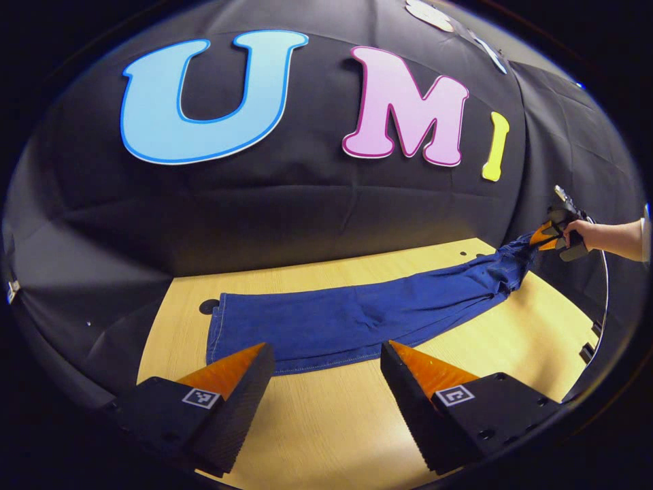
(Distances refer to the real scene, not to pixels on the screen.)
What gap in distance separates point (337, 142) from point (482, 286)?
542 millimetres

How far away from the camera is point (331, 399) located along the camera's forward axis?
243mm

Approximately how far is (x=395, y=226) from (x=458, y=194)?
0.241m

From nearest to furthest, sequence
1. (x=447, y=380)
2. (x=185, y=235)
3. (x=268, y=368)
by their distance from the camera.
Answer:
(x=447, y=380) < (x=268, y=368) < (x=185, y=235)

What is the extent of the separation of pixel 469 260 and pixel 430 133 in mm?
434

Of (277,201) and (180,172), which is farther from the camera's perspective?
(277,201)

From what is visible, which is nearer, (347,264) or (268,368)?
(268,368)

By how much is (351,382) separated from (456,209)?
1.993 ft

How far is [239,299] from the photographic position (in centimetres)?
42.8

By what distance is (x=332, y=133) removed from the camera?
34.3 centimetres

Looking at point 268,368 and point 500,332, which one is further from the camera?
point 500,332

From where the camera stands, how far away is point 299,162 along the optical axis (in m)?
0.361

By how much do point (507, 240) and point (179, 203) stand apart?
1.283m

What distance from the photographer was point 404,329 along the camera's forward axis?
1.229 feet

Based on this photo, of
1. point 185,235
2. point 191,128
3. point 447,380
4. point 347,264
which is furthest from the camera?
point 347,264

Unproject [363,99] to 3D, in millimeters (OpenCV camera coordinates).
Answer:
(68, -303, 310)

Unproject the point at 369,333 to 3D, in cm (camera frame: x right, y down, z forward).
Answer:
(8.0, 18.5, 36.9)

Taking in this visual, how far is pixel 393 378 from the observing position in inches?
4.00

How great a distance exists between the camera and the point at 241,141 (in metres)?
0.297

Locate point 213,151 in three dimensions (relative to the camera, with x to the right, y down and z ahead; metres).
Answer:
(-0.182, -0.174, 0.288)

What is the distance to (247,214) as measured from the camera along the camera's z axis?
39.8 centimetres

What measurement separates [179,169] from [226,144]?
9.5 centimetres

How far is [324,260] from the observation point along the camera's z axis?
57.0 centimetres
